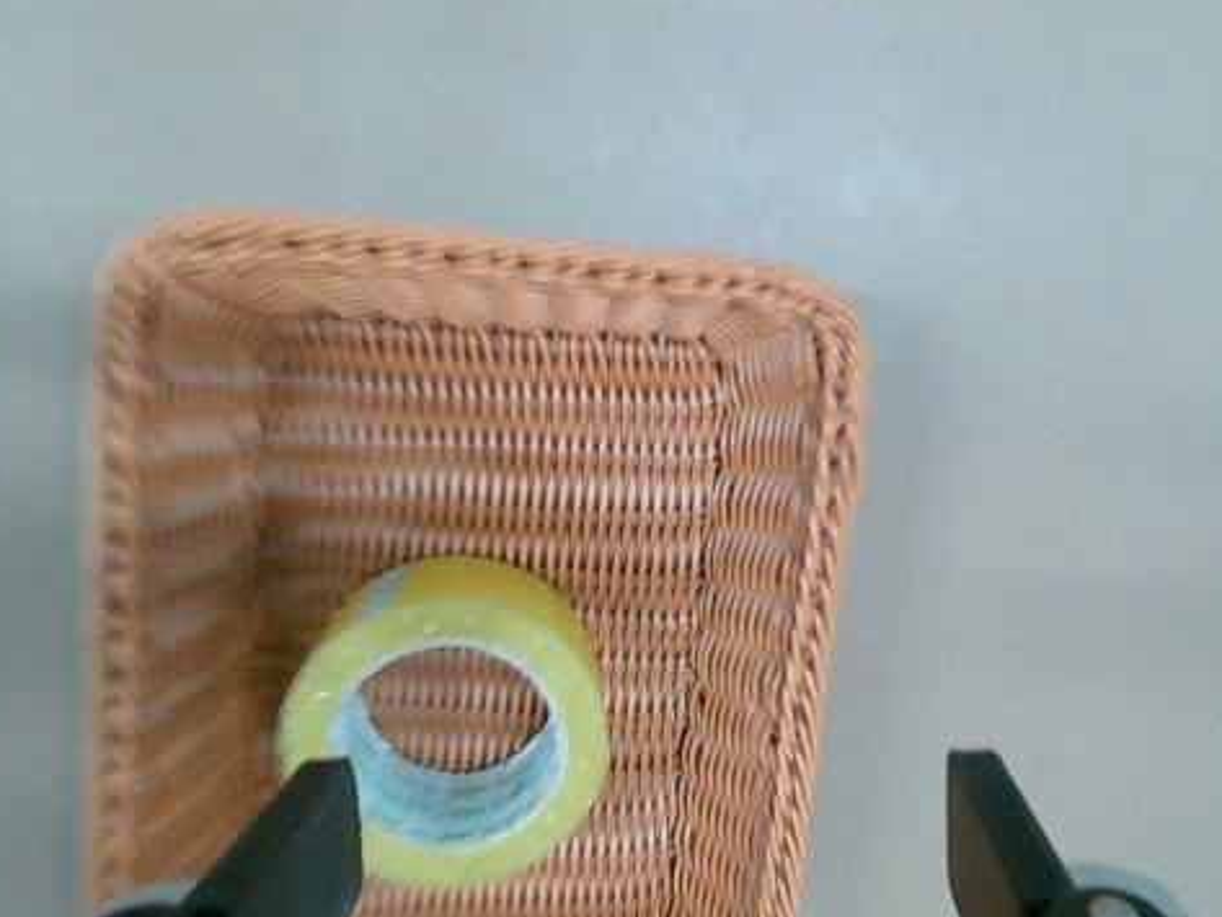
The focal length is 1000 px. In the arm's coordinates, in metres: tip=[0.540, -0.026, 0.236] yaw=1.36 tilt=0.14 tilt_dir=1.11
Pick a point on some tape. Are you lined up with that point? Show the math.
Tape: pixel (440, 830)
Where the gripper would land: (602, 474)
Offset right in the image: about -0.063 m
Offset up in the image: about -0.123 m
Image right, in the arm's axes = (cos(yaw), sin(yaw)) = (cos(1.36), sin(1.36)) = (0.209, 0.978)
Image up, in the arm's axes = (-sin(yaw), cos(yaw)) = (-0.978, 0.209)
Move = offset right * image right + offset up * image up = -0.063 * (0.209, 0.978) + (-0.123) * (-0.978, 0.209) = (0.107, -0.087) m
Target = tip + move = (0.540, -0.026) + (0.107, -0.087) = (0.647, -0.113) m
Length of the move = sqrt(0.107^2 + (-0.087)^2) = 0.138 m
Lined up (within 0.02 m)? 0.138 >= 0.02, so no
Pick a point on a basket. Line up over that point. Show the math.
Basket: pixel (337, 401)
Where the gripper would land: (602, 474)
Offset right in the image: about -0.095 m
Offset up in the image: about 0.032 m
Image right, in the arm's axes = (cos(yaw), sin(yaw)) = (cos(1.36), sin(1.36)) = (0.209, 0.978)
Image up, in the arm's axes = (-sin(yaw), cos(yaw)) = (-0.978, 0.209)
Move = offset right * image right + offset up * image up = -0.095 * (0.209, 0.978) + 0.032 * (-0.978, 0.209) = (-0.051, -0.086) m
Target = tip + move = (0.540, -0.026) + (-0.051, -0.086) = (0.489, -0.112) m
Length of the move = sqrt((-0.051)^2 + (-0.086)^2) = 0.100 m
Lined up before moving (within 0.02 m)? 0.100 >= 0.02, so no
